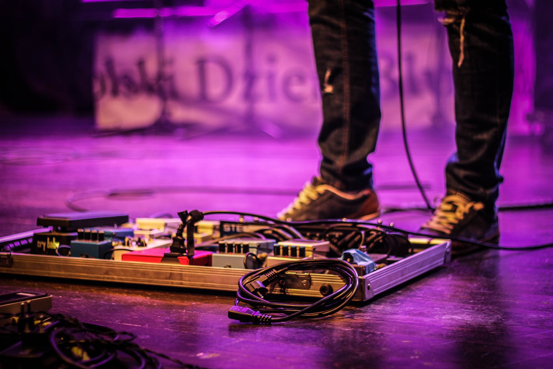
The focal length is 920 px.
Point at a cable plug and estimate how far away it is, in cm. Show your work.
Location: (248, 316)
Endpoints: (228, 311), (270, 320)
Span in the image = √((270 - 228)² + (320 - 311)²) = 43 px
Real span ≈ 6.4 cm
Distance from the camera = focal length · real span / span in the image = 920 · 6.4 / 43 = 136.9 cm
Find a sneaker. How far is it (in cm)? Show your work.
Location: (331, 204)
Endpoints: (277, 214), (378, 203)
Span in the image = √((378 - 277)² + (214 - 203)²) = 102 px
Real span ≈ 22.2 cm
Distance from the camera = focal length · real span / span in the image = 920 · 22.2 / 102 = 200.2 cm
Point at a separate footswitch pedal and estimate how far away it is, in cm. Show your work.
Location: (161, 253)
Endpoints: (121, 255), (211, 259)
Span in the image = √((211 - 121)² + (259 - 255)²) = 90 px
Real span ≈ 15.4 cm
Distance from the camera = focal length · real span / span in the image = 920 · 15.4 / 90 = 157.4 cm
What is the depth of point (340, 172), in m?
2.012
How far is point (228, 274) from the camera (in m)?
1.507
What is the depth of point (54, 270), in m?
1.610
